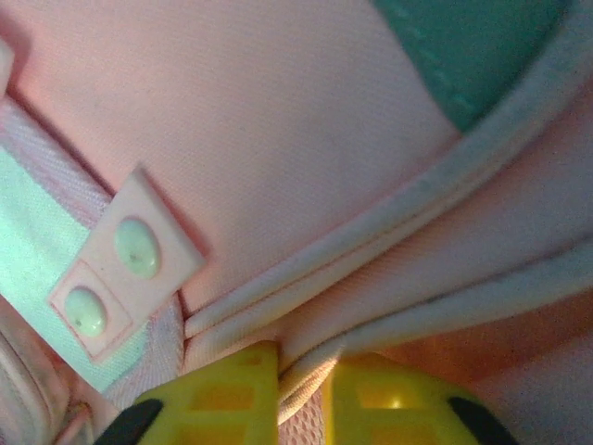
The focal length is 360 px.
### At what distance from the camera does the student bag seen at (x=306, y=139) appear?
roughly 7 cm

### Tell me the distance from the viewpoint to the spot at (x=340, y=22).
roughly 6 cm

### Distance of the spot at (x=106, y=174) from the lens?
roughly 10 cm

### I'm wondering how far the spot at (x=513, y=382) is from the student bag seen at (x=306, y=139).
roughly 6 cm

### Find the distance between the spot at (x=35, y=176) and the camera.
roughly 10 cm

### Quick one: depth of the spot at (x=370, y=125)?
roughly 7 cm

